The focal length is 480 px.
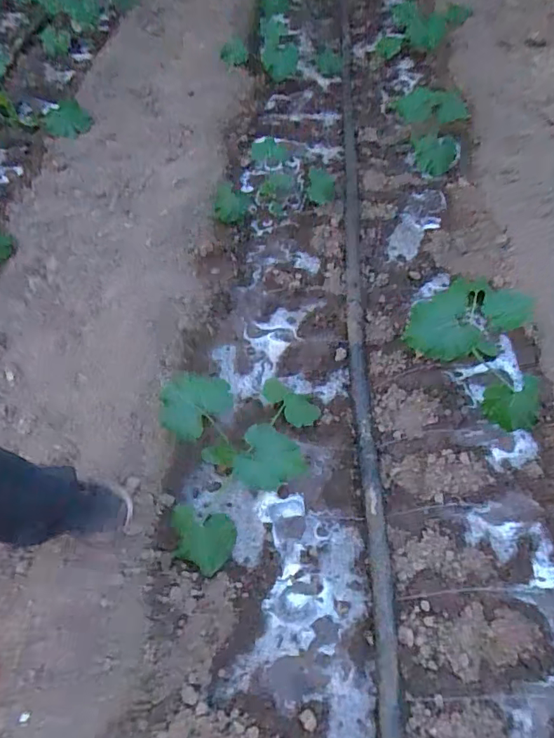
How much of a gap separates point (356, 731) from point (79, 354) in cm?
102.1

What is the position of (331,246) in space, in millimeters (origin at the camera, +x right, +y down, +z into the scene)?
(167, -378, 1471)

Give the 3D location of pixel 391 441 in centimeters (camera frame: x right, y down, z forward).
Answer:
(26.7, 16.8, 111.6)

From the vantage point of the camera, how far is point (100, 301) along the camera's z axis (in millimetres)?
1313

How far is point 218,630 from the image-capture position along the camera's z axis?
2.972 feet

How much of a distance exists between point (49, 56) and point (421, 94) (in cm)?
168.5

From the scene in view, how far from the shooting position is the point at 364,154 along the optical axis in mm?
1708

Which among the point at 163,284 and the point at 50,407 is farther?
the point at 163,284

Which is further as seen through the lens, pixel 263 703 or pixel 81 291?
pixel 81 291

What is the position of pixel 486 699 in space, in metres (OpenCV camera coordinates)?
(0.366, 0.577, 0.835)

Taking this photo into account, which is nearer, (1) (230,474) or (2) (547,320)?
(1) (230,474)

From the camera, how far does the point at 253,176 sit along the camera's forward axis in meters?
1.749

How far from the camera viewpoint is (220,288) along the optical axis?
133.3 centimetres

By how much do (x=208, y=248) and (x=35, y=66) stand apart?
163.2 cm

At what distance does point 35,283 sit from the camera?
132.5cm

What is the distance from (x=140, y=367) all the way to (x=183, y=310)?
195 mm

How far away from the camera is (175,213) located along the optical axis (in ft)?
4.906

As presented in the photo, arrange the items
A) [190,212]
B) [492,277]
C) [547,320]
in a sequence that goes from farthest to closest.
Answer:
[190,212] > [492,277] > [547,320]

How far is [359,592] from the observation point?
0.937m

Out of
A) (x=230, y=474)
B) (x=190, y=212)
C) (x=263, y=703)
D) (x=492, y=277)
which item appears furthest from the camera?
(x=190, y=212)

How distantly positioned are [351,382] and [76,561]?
0.722 m

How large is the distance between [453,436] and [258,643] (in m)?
0.614

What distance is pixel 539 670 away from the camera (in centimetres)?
86.0
